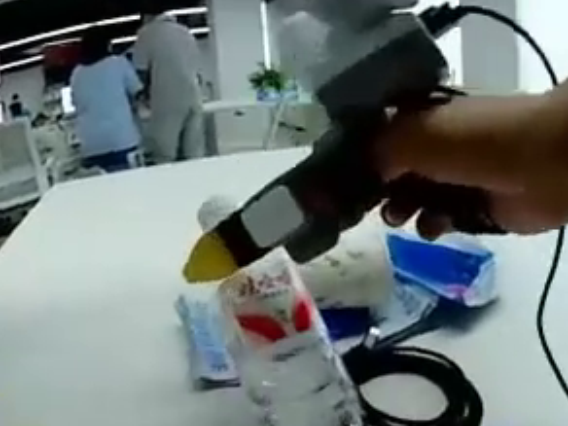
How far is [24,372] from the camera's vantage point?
0.293 m

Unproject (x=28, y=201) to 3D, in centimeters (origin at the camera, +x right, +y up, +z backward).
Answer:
(-149.8, 11.6, -210.7)

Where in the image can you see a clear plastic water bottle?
(292, 368)

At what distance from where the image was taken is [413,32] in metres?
0.161

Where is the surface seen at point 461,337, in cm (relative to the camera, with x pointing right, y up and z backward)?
(16.2, -10.5, -33.3)

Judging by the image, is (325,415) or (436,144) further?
(325,415)

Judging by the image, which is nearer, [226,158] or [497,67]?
[226,158]

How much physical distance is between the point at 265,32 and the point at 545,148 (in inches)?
253.41

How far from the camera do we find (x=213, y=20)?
18.064 ft

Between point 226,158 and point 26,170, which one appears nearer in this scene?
point 226,158

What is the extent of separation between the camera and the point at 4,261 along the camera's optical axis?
1.759 feet

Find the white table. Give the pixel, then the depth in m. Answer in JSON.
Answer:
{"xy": [86, 378], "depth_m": 0.292}

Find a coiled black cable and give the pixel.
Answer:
(423,415)

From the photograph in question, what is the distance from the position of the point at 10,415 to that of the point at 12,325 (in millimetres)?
151

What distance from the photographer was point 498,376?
280 mm

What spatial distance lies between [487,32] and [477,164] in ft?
10.988

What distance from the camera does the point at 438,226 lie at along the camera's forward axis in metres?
0.200

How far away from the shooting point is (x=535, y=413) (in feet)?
0.775

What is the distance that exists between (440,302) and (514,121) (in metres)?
0.247

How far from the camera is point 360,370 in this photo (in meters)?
0.289
